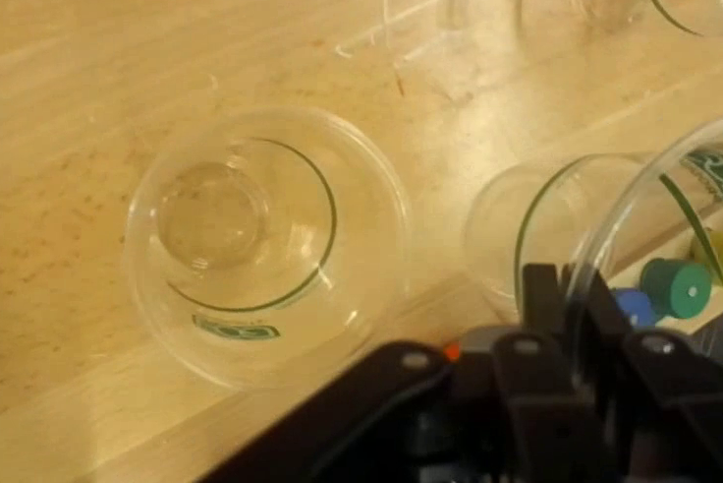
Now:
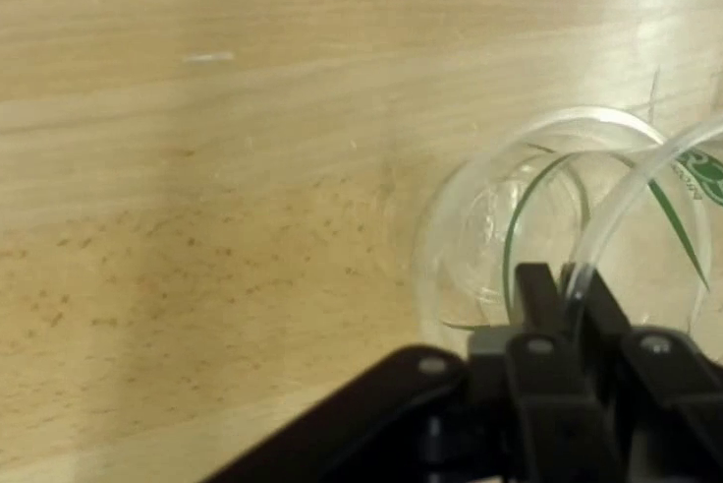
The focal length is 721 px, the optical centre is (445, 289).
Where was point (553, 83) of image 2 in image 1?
[281, 21]
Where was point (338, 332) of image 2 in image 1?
[131, 300]
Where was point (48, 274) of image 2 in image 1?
out of view
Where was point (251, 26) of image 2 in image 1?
out of view
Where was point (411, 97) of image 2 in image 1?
[138, 63]
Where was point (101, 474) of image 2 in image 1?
out of view
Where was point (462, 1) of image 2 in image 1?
out of view
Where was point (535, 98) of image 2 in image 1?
[267, 40]
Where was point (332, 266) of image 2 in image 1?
[105, 239]
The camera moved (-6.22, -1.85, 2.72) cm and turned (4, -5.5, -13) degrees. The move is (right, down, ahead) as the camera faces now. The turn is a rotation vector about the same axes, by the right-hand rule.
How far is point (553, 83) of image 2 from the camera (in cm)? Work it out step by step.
Same point in image 1: (281, 21)
Lens distortion: small
With the camera's turn undone = (281, 21) rotated by (-4, 5.5, 13) degrees = (411, 59)
Parallax in x = 411 - 553 = -142 px
Pixels from centre = 411 - 445 = -34 px
Depth = (focal length × move right - pixels from centre × move ahead) / parallax = (721 × (-6.22) - (-34) × 2.72) / (-142) = (-4484.62 - (-92.48)) / (-142) = -4392.14 / (-142) = 30.9 cm
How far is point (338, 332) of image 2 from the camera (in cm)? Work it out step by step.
Same point in image 1: (131, 300)
Lens distortion: small
With the camera's turn undone = (131, 300) rotated by (-4, 5.5, 13) degrees = (209, 288)
Parallax in x = 209 - 338 = -129 px
Pixels from centre = 209 - 445 = -236 px
Depth = (focal length × move right - pixels from centre × move ahead) / parallax = (721 × (-6.22) - (-236) × 2.72) / (-129) = (-4484.62 - (-641.92)) / (-129) = -3842.7 / (-129) = 29.8 cm
